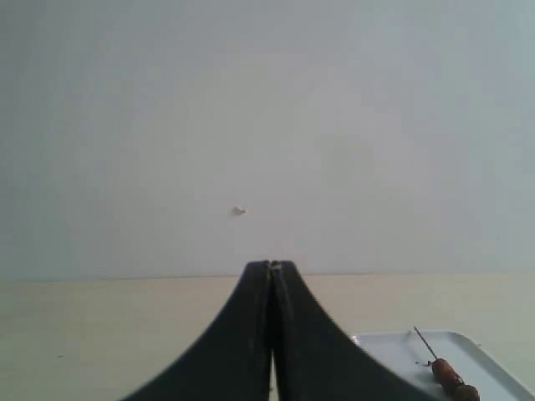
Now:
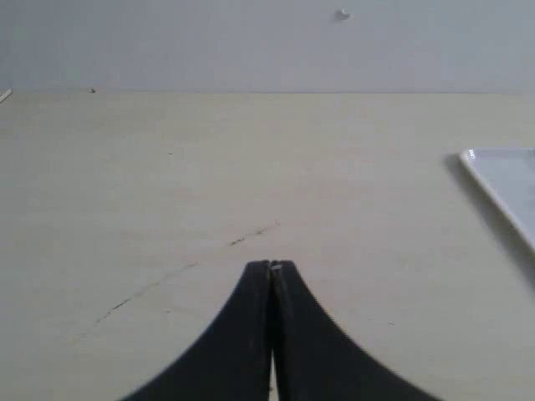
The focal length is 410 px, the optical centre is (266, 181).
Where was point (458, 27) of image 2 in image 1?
[336, 223]
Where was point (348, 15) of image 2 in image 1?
[244, 210]
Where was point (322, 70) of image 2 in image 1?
[224, 257]
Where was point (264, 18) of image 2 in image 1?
[170, 214]
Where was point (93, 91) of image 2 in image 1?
out of view
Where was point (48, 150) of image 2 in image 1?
out of view
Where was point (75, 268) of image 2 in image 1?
out of view
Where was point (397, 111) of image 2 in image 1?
hidden
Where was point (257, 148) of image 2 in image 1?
[156, 344]
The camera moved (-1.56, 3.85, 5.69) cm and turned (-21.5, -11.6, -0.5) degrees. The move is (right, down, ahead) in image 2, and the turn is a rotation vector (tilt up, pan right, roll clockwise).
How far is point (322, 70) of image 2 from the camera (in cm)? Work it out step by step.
Same point in image 1: (224, 257)
Lens distortion: small
Without the rotation = (224, 257) rotated by (21.5, 11.6, 0.5) degrees = (308, 101)
Parallax in y = 101 - 70 = 31 px
Pixels from centre = 101 - 181 = -80 px
Depth = (focal length * move down - pixels from centre * move ahead) / parallax = (410 * 3.85 - (-80) * 5.69) / 31 = (1578.5 - (-455.2)) / 31 = 2033.7 / 31 = 65.6 cm
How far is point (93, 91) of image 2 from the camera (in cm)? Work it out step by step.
Same point in image 1: out of view, so can't triangulate
Estimated depth ≈ 66.6 cm
